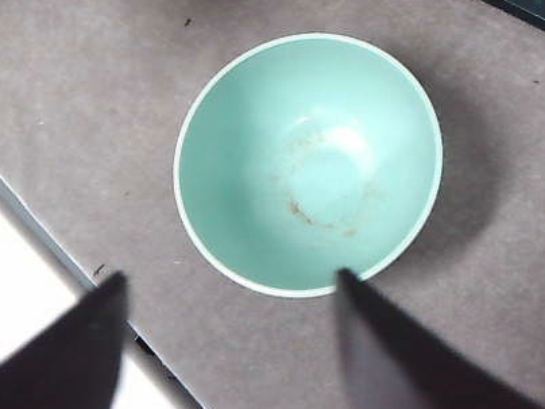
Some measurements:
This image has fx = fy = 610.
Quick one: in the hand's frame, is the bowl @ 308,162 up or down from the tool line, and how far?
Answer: 5.3 centimeters down
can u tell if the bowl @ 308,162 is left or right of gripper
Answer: right
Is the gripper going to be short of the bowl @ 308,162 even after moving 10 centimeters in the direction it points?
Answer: yes
